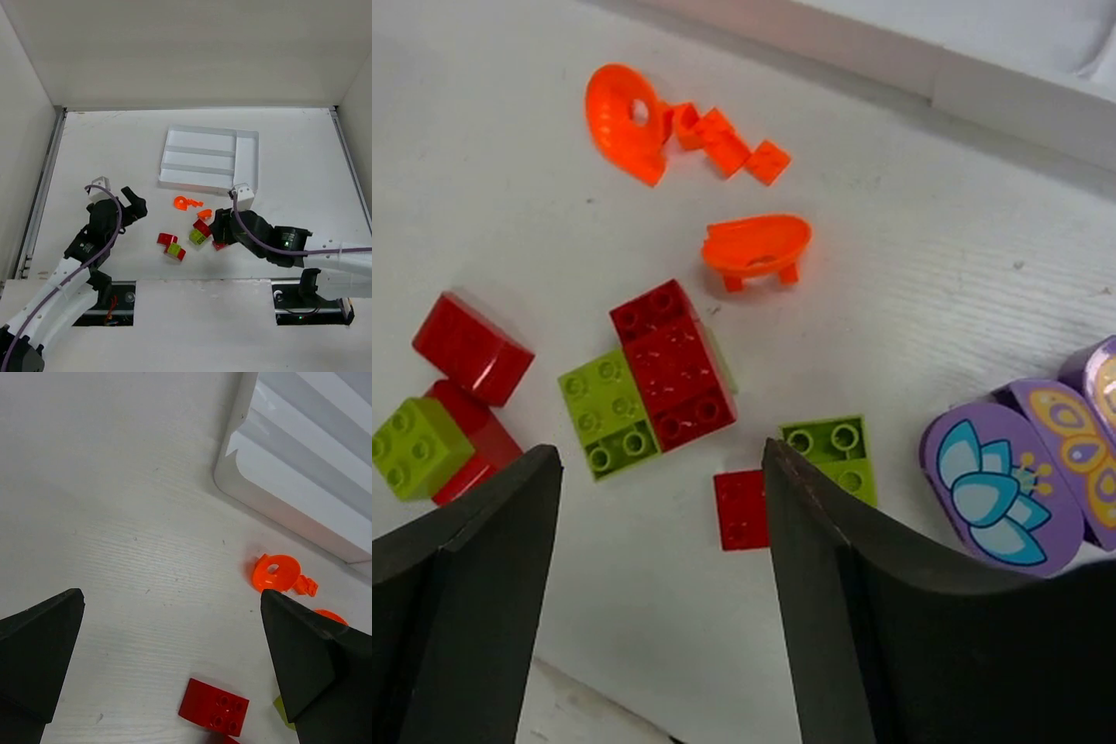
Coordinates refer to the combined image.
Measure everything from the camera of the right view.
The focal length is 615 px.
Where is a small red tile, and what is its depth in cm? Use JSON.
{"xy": [741, 509], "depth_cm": 24.7}
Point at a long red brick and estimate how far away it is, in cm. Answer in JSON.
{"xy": [673, 365], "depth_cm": 24.1}
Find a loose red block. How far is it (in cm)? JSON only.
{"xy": [472, 344], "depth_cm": 29.4}
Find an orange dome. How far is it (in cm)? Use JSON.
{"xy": [757, 245], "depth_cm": 26.6}
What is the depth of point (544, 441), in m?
0.298
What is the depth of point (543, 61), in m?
0.322
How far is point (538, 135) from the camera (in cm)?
31.8
